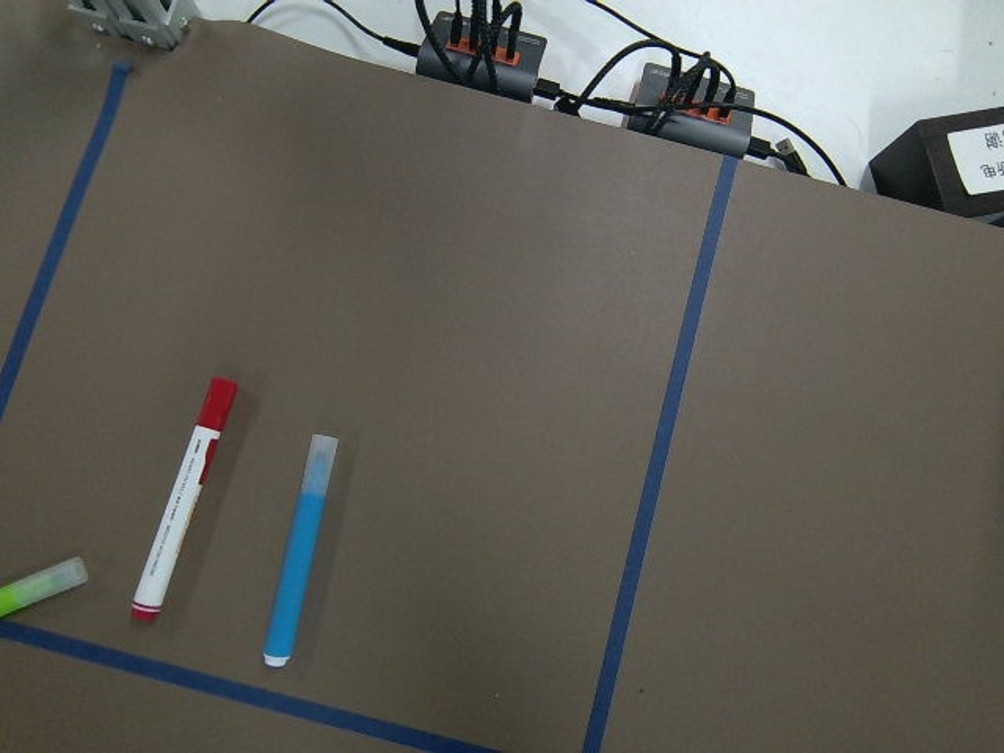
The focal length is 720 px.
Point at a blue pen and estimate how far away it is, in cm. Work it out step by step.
Position in the image: (297, 573)
Edges: (274, 668), (326, 436)
Span in pixels = sqrt((326 - 274)^2 + (668 - 436)^2) = 238 px
Physical span ≈ 13.4 cm
Depth = focal length * physical span / span in pixels = 720 * 13.4 / 238 = 40.5 cm
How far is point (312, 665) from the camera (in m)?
0.421
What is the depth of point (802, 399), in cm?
46.1
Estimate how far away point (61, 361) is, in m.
0.443
